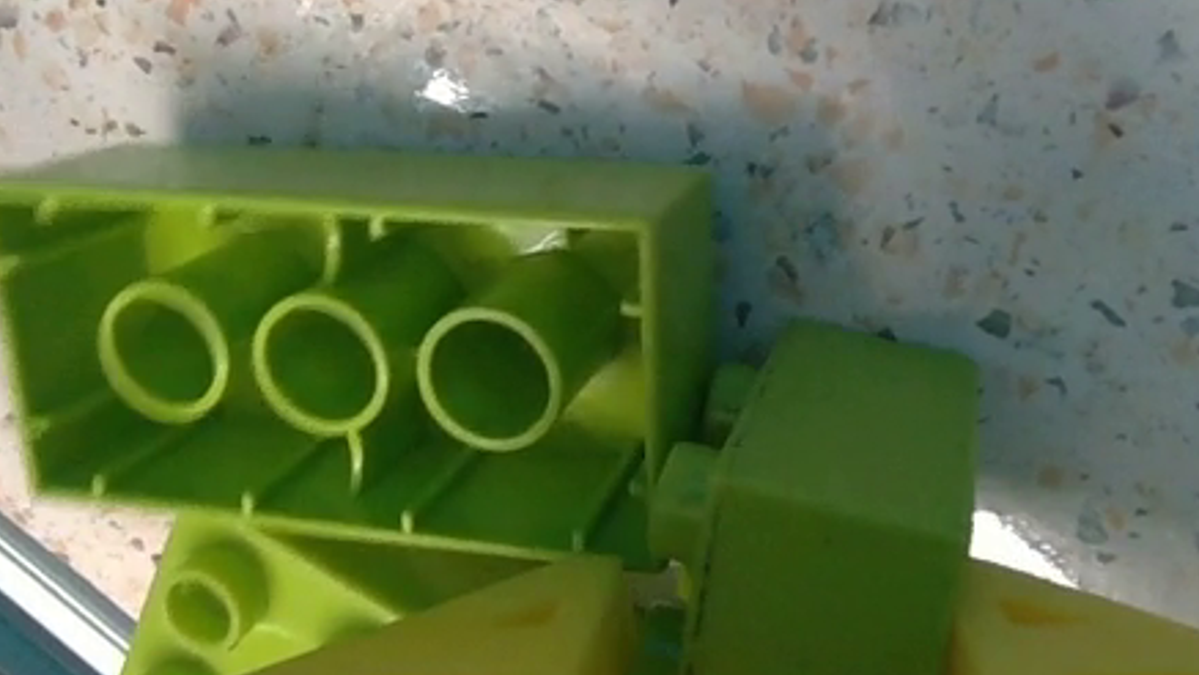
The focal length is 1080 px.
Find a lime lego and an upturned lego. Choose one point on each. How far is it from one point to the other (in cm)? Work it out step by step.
Lime lego: pixel (824, 602), depth ~ 8.0 cm
Upturned lego: pixel (341, 349), depth ~ 10.0 cm
Difference across the image ~ 4.7 cm
Depth difference = 10.0 - 8.0 = 2.0 cm
Distance = sqrt(difference across the image**2 + depth difference**2) = sqrt(4.7**2 + 2.0**2) = 5.1 cm
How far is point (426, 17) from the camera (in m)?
0.108
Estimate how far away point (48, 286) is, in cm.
9.8
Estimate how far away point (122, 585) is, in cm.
13.5
